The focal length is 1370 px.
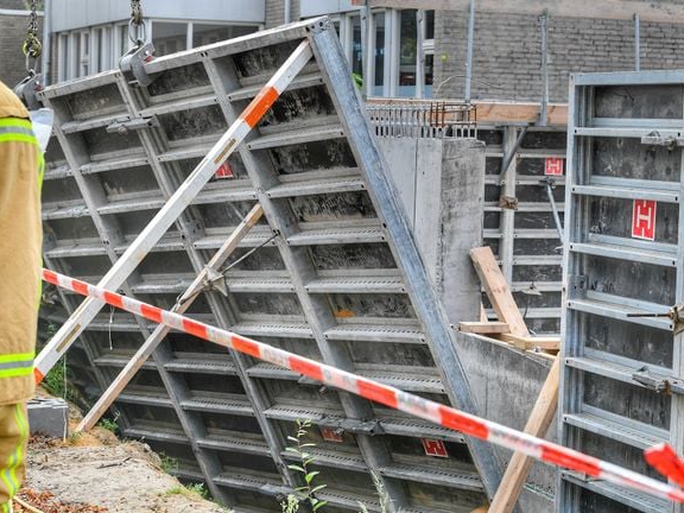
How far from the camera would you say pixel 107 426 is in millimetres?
11482

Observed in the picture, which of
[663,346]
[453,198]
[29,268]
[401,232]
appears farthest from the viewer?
[453,198]

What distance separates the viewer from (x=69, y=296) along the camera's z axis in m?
12.4

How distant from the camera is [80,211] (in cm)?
1165

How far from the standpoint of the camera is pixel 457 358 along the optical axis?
348 inches

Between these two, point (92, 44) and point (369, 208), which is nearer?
point (369, 208)

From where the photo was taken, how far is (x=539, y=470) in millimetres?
9182

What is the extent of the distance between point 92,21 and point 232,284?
20.2 m

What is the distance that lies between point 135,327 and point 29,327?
7204 millimetres

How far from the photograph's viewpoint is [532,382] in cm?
961

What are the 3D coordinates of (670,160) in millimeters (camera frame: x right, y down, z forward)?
(1736, -506, 7213)

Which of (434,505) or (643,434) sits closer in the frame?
(643,434)

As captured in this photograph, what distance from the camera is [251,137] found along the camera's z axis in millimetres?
9468

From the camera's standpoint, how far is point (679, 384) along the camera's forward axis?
703cm

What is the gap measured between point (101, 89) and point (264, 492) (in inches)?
135

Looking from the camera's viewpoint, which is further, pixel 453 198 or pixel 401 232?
pixel 453 198

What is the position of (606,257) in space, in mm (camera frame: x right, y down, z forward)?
(1504, 3, 7766)

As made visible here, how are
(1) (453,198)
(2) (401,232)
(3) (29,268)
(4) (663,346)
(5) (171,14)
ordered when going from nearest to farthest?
1. (3) (29,268)
2. (4) (663,346)
3. (2) (401,232)
4. (1) (453,198)
5. (5) (171,14)

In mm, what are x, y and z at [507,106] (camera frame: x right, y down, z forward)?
(1880, -1705, 15497)

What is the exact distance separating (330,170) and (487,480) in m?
2.28

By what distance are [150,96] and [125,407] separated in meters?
2.88

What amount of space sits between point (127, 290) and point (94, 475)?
241cm

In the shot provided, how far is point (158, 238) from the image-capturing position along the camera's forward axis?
8943 mm
